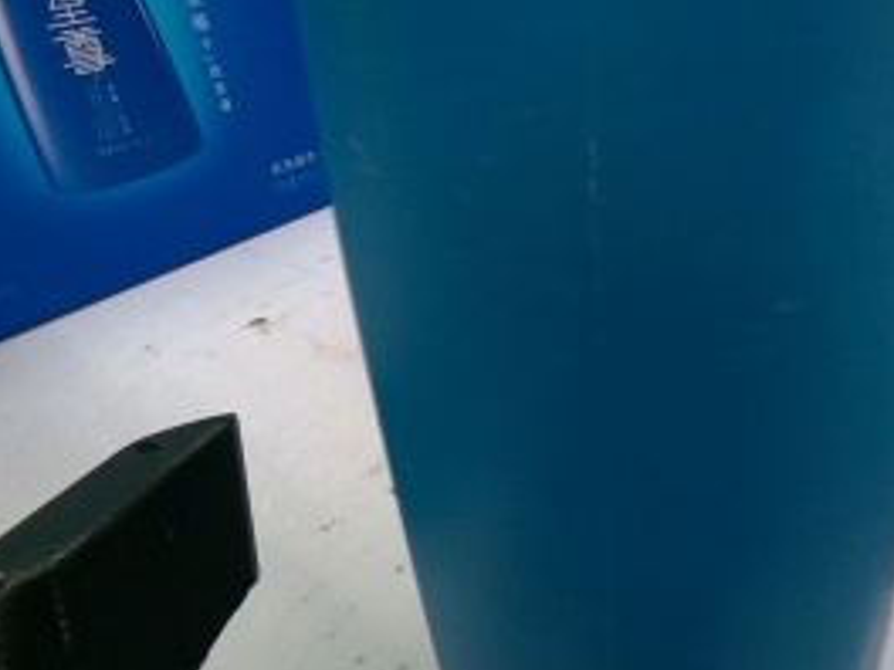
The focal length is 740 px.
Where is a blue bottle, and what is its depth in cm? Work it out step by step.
Location: (96, 86)
Edge pixels: (17, 104), (162, 46)
Size in the image = √((162 - 17)² + (104 - 46)²) = 156 px
Physical size ≈ 6.1 cm
Distance = focal length × physical size / size in the image = 740 × 6.1 / 156 = 28.9 cm
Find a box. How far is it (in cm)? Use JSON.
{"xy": [72, 137], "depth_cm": 29.8}
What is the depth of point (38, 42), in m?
0.279
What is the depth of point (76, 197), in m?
0.306
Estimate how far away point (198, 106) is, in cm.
33.0
